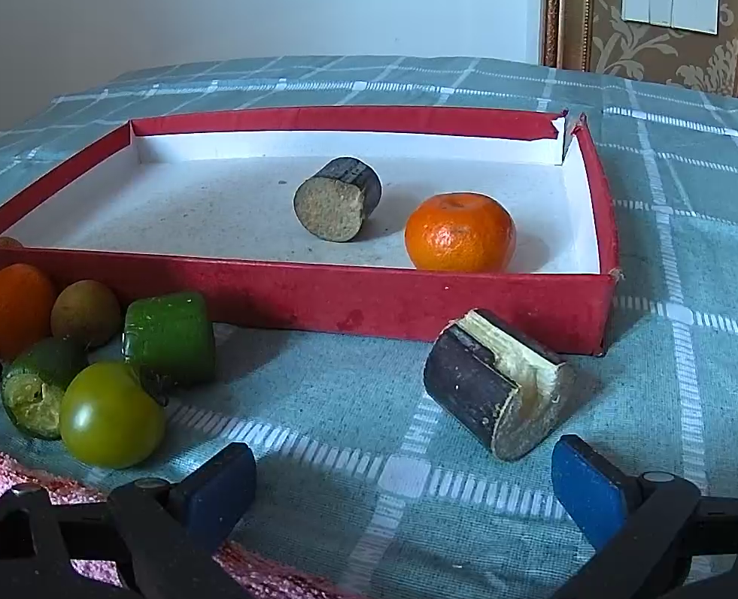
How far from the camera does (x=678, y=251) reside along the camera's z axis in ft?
0.833

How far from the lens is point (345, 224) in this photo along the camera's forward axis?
26.2 centimetres

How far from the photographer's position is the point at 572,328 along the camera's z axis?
188 mm

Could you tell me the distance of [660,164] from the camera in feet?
1.146

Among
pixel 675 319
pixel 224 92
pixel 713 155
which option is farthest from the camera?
pixel 224 92

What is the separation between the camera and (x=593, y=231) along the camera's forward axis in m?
0.231

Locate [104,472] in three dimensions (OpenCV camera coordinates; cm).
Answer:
(-8.5, 5.4, 16.1)

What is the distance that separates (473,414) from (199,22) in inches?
37.59

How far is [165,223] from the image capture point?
302 mm

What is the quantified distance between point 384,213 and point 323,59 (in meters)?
0.466

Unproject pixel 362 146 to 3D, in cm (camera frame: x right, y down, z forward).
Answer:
(-0.4, -9.9, 35.5)

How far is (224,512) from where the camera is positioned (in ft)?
0.373

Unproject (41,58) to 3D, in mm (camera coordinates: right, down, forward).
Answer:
(-663, -485, 923)

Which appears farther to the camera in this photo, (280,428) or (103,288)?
(103,288)

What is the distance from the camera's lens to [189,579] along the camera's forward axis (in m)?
0.063

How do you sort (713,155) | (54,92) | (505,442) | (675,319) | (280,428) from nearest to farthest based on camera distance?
(505,442) < (280,428) < (675,319) < (713,155) < (54,92)

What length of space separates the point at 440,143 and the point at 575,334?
0.192 metres

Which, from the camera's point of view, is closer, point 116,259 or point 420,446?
point 420,446

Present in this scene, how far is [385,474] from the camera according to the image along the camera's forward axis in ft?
0.521

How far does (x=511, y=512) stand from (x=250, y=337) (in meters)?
0.120

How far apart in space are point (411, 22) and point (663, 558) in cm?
94.0

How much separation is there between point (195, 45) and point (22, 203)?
2.435 feet
